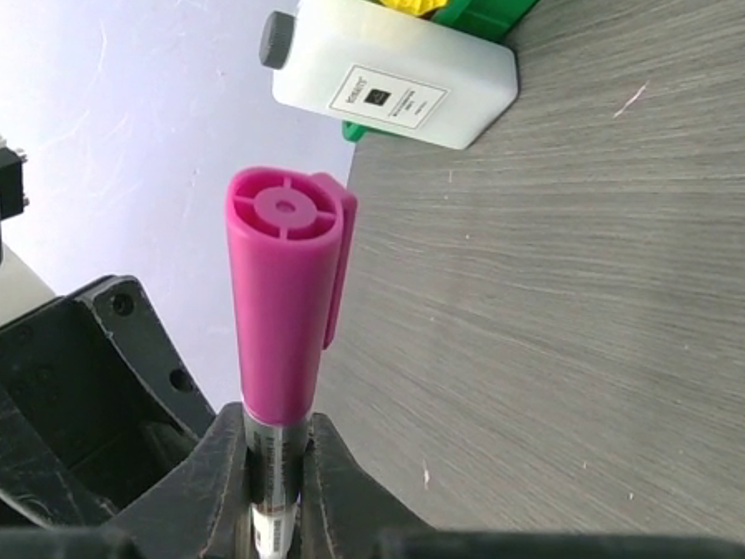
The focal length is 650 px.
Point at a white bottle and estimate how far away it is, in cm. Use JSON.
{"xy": [350, 58], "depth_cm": 42.6}
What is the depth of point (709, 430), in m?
0.285
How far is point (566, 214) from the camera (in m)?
0.394
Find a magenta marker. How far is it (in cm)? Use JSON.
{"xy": [289, 219], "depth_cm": 8.1}
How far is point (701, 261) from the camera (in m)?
0.301
